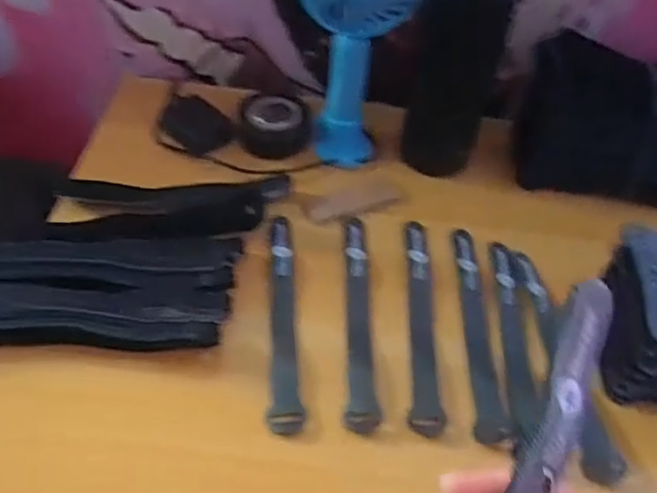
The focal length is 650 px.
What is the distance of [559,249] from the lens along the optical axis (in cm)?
57.3

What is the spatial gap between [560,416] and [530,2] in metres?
0.581

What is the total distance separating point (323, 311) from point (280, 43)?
13.89 inches

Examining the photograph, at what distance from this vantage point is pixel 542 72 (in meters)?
0.648

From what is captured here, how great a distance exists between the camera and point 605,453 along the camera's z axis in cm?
43.8

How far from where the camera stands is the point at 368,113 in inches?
26.29

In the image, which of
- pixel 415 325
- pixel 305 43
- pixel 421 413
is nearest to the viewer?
pixel 421 413

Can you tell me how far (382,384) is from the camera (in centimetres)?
46.4

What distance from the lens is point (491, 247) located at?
574 mm

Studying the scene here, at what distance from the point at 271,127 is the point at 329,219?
12.0 centimetres

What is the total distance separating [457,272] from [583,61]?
257mm

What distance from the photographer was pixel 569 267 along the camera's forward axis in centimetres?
56.0

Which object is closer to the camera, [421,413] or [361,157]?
[421,413]

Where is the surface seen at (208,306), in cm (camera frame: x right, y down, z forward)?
(-9.0, 4.5, 48.2)

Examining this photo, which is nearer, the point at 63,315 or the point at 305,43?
the point at 63,315

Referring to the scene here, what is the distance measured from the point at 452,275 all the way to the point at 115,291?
0.272 meters

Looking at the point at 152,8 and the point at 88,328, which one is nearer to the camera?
the point at 88,328

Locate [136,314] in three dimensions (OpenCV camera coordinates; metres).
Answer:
(-0.140, 0.050, 0.467)

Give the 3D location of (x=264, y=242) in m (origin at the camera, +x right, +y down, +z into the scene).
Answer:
(-0.054, -0.003, 0.543)

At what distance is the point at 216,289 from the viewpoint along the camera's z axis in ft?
1.617

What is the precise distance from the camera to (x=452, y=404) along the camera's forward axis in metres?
0.453

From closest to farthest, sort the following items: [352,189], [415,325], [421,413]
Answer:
[421,413]
[415,325]
[352,189]

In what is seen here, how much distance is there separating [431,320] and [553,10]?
381 millimetres
